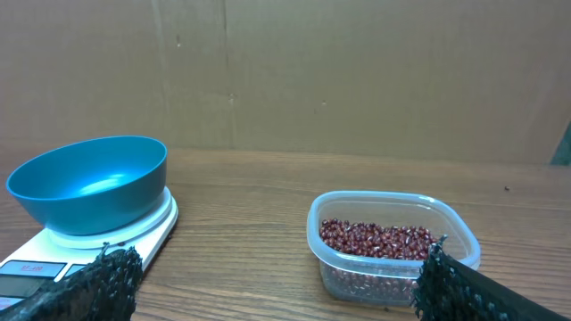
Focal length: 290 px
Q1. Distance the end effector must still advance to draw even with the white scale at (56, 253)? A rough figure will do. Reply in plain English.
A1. Along the tool axis, the white scale at (56, 253) sits beyond the tool tip by 174 mm.

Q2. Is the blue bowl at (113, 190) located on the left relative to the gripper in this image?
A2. Yes.

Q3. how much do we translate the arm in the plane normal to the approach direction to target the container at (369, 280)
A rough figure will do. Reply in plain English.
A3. The lateral and vertical move bringing the gripper in line with the container at (369, 280) is 77 mm right and 137 mm down.

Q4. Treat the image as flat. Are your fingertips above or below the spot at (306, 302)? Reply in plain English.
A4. The fingertips appear above the spot at (306, 302) in the image.

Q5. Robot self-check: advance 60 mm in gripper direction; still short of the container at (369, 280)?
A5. Yes.

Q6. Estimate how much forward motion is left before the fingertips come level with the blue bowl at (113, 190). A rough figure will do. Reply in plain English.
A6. Only counting the approach direction, the blue bowl at (113, 190) is forward of the fingertip plane by 184 mm.

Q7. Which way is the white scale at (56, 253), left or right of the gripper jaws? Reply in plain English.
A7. Relative to the gripper, the white scale at (56, 253) is on the left.

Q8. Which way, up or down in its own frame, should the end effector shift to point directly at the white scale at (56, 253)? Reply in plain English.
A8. In the end effector's frame, the vertical direction toward the white scale at (56, 253) is down.

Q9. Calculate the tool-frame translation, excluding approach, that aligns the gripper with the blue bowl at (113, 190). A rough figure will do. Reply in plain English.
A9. The in-plane displacement from the gripper axis to the blue bowl at (113, 190) amounts to 176 mm left and 82 mm down.

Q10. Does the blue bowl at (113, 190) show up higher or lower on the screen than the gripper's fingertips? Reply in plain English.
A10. The blue bowl at (113, 190) is higher in the image.

